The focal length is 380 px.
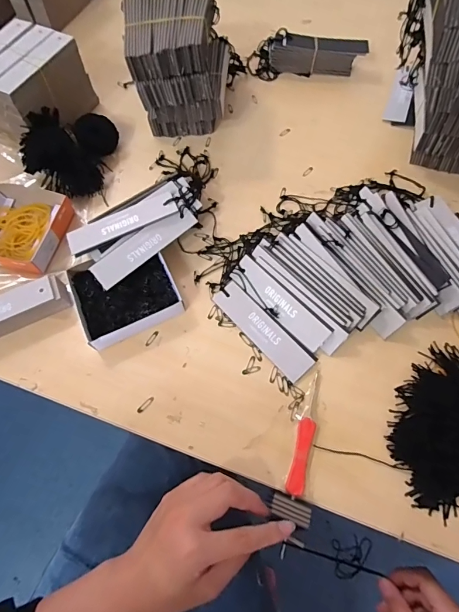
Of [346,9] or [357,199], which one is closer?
[357,199]

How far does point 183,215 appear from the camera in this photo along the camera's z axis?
16.90 inches

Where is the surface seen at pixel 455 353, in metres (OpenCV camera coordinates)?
(0.229, 0.047, 0.391)

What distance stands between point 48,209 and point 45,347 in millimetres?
181

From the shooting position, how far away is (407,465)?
35.1 cm

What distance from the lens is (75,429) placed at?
3.370ft

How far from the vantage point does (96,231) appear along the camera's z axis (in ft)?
1.389

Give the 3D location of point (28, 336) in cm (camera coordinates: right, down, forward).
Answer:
(-22.1, 3.2, 42.7)

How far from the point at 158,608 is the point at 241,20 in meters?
0.798

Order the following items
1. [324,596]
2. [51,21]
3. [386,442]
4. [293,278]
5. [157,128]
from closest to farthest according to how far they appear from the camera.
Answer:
1. [386,442]
2. [293,278]
3. [157,128]
4. [51,21]
5. [324,596]

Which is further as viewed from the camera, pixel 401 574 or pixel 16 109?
pixel 16 109

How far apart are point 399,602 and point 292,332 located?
0.260 meters

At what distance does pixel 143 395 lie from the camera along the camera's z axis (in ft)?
1.288

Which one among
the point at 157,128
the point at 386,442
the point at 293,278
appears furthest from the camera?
the point at 157,128

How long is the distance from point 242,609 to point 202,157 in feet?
1.862

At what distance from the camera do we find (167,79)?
17.29 inches

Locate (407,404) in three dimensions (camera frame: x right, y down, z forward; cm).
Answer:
(17.0, 9.2, 37.2)

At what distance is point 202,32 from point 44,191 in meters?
0.285

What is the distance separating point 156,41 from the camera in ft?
1.364

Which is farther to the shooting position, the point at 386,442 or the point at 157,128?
the point at 157,128

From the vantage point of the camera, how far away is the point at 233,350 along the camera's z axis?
0.406 meters

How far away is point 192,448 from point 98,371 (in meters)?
0.127

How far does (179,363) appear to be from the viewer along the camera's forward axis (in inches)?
15.81
